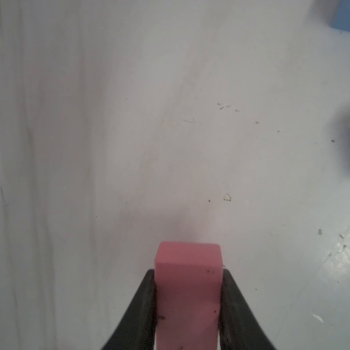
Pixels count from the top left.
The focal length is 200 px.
nearer the camera? the pink oblong block at (188, 272) or the point at (342, 338)
Reply in plain English. -> The pink oblong block at (188, 272), I think.
What's the z-distance of the point at (166, 25) from the camera, in cm? Reply in plain English. -> I'd say 10.6 cm.
Which one's nearer, the point at (312, 277) or the point at (177, 312)? Reply in plain English. -> The point at (177, 312), it seems.
Give me the range from the camera to the point at (113, 184). (in cm) Reply in plain English. -> 13.6 cm, roughly.
camera to the point at (312, 221) distance pls
(in cm) Reply in plain English. -> Maybe 10.2 cm.
Determine the distance from the pink oblong block at (188, 272) to the point at (15, 332). (in cm) Reply in plain English. -> Close to 21.8 cm.
Is the point at (15, 332) less than 30 cm away from where the picture was taken? (yes/no) -> Yes.
